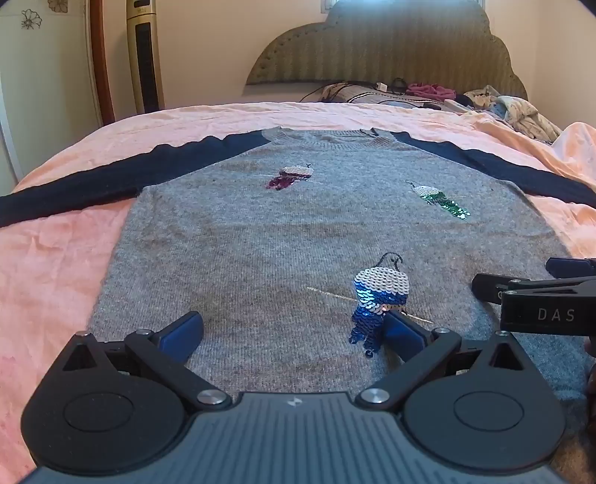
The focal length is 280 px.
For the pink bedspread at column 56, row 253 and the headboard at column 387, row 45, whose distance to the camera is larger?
headboard
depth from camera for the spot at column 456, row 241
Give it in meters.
0.184
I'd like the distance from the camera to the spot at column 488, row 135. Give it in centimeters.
49.8
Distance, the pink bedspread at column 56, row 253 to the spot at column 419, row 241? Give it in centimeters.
30.1
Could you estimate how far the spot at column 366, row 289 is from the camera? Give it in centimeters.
15.2
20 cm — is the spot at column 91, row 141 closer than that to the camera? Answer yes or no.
no
